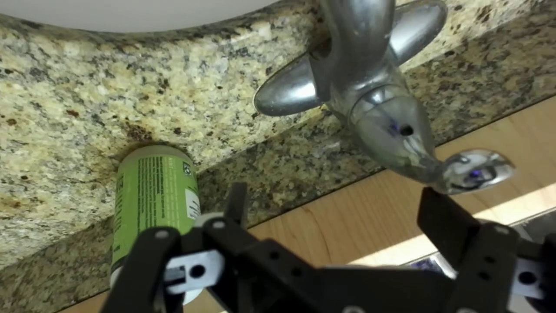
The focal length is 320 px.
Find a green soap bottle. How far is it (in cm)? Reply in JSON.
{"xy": [152, 191], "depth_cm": 23.7}
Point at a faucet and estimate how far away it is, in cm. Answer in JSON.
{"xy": [365, 74], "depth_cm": 18.7}
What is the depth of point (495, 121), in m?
0.23
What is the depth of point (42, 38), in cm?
18.9
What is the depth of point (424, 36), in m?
0.23
